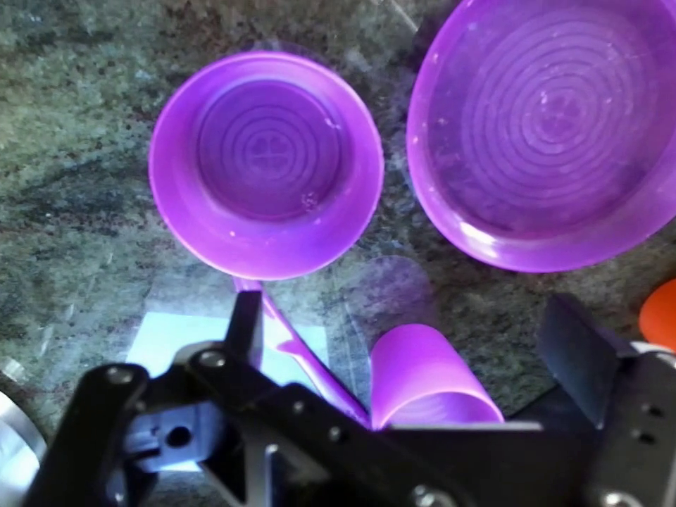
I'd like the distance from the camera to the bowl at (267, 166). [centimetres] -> 30.4 cm.
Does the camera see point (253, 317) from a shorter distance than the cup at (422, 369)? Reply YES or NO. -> YES.
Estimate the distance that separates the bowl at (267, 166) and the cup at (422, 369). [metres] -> 0.151 m.
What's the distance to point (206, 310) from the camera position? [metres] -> 0.347 m.
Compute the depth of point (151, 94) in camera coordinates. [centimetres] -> 28.4 cm.
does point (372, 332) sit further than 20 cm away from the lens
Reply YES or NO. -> YES.
